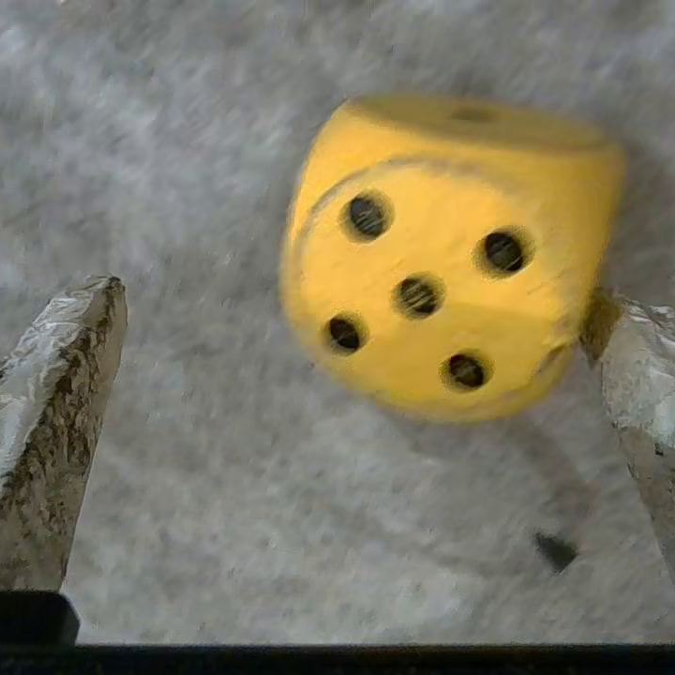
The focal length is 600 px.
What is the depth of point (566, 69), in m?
0.118
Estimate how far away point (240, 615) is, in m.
0.246
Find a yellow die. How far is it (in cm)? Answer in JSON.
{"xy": [461, 190], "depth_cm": 8.6}
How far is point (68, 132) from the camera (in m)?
0.167
